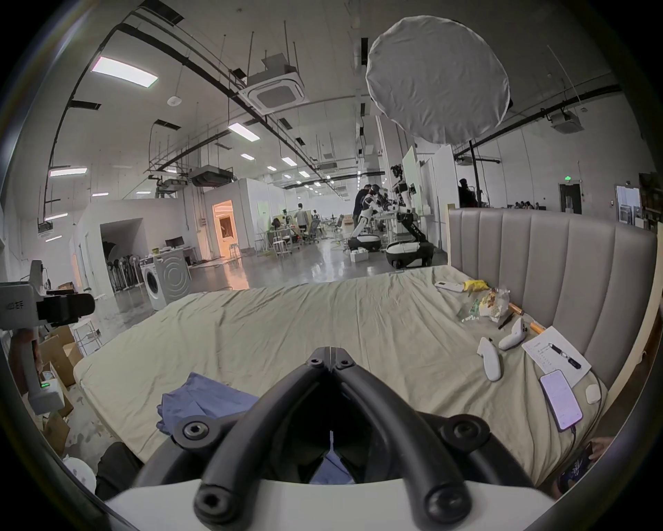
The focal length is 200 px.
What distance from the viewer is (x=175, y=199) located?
6.119 m

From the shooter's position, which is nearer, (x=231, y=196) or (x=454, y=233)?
(x=454, y=233)

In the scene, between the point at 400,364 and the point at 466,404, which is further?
the point at 400,364

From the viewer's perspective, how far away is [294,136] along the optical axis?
731.2 centimetres

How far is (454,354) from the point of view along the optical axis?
414mm

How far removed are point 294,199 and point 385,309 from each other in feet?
25.037

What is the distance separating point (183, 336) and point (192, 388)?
1.286 ft

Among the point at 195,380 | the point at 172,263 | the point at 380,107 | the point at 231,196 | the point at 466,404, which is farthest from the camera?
the point at 231,196

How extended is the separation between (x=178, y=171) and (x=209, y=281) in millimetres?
5681

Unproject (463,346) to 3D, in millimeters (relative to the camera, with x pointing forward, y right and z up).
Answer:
(429, 360, -221)

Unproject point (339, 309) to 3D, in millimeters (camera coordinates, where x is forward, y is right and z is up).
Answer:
(792, 34, -182)

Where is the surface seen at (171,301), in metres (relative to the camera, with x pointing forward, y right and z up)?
(2.138, -2.269, -0.509)

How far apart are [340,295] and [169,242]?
7952 mm

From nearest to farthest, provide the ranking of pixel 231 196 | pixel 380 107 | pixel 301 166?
pixel 380 107 → pixel 231 196 → pixel 301 166

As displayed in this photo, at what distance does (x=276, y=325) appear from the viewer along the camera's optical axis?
72.5cm

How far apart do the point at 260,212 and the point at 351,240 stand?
190.37 inches

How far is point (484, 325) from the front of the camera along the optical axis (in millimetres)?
476

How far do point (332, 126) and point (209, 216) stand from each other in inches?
253.71

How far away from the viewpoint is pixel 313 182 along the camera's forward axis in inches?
289.16

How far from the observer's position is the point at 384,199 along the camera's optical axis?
103.28 inches

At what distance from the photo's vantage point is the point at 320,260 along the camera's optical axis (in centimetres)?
432.8

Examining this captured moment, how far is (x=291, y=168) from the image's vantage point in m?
7.417

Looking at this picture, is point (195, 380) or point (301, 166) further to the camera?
point (301, 166)
